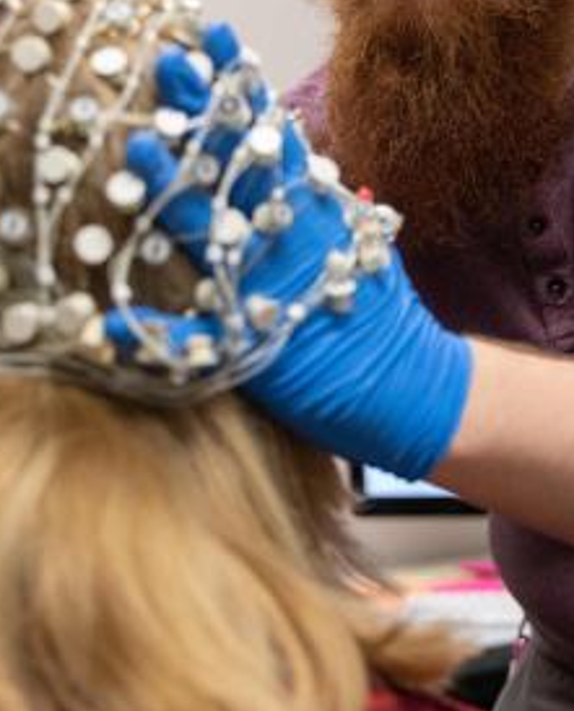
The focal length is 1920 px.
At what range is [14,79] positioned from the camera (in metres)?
0.87

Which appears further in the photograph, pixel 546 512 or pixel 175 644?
pixel 546 512

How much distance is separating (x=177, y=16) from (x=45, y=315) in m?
0.16

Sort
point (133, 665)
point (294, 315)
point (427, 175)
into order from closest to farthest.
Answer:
point (133, 665) < point (294, 315) < point (427, 175)

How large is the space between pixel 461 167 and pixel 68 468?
64cm

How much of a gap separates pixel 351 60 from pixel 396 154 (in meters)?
0.09

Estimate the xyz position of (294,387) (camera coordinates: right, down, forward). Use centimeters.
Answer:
(0, 2, 97)

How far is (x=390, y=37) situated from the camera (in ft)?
4.73

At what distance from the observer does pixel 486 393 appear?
3.50 ft

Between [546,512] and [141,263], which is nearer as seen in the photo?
[141,263]

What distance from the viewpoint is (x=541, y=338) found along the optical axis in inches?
56.3

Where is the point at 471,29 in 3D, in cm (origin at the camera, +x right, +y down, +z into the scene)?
(14, -24, 141)

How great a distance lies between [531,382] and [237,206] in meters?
0.22

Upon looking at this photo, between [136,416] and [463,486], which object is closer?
[136,416]

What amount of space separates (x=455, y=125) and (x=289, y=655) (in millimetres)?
653

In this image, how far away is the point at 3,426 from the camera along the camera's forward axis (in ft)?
2.83

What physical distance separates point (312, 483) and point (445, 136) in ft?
1.66

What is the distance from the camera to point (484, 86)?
1.40 meters

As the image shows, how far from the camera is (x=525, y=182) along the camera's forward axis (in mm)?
1430

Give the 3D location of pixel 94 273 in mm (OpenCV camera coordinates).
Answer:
(-90, -38, 895)

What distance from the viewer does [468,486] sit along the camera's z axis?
3.59 feet

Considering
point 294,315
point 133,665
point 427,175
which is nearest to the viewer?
point 133,665

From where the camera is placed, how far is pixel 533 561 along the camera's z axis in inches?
58.4
